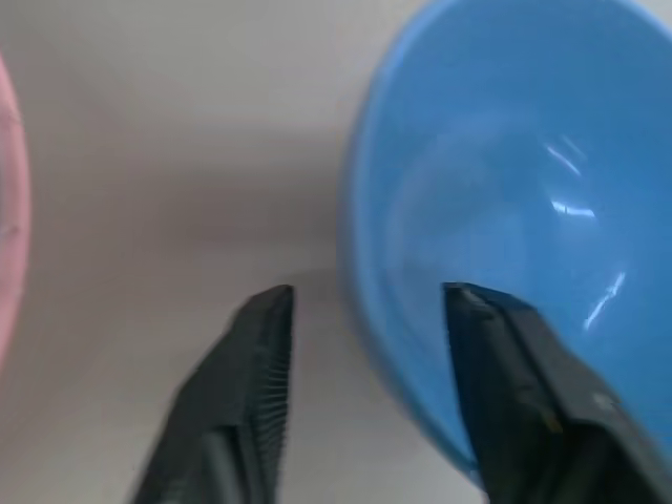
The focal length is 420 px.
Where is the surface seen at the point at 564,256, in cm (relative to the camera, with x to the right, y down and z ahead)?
(8.5, 0.2, 14.6)

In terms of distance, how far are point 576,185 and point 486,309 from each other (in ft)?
0.334

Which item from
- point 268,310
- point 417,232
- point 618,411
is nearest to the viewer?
point 618,411

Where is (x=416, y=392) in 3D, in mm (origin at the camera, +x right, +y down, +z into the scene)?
(19, 30, 87)

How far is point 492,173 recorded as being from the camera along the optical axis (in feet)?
0.451

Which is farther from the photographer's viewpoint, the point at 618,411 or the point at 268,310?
the point at 268,310

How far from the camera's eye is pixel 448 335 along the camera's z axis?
89mm

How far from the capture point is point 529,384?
63 mm

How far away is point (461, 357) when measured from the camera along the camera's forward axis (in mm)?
83

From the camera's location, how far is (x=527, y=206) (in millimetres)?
142

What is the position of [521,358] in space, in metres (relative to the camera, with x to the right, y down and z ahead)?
(0.032, 0.017, 0.067)

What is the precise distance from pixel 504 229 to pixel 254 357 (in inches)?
4.07

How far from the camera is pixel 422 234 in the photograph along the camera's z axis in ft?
0.419

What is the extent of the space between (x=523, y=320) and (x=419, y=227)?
6.0cm

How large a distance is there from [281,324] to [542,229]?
108mm

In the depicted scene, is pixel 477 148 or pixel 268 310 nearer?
pixel 268 310

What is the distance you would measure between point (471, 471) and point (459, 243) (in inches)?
2.79

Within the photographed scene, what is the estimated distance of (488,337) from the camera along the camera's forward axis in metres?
0.072

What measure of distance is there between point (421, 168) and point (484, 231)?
0.100 feet

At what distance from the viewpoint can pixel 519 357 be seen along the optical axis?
6.7cm

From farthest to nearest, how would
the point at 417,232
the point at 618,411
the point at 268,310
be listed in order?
the point at 417,232 > the point at 268,310 > the point at 618,411

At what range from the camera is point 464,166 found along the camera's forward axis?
0.441ft

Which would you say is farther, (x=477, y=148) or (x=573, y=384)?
(x=477, y=148)
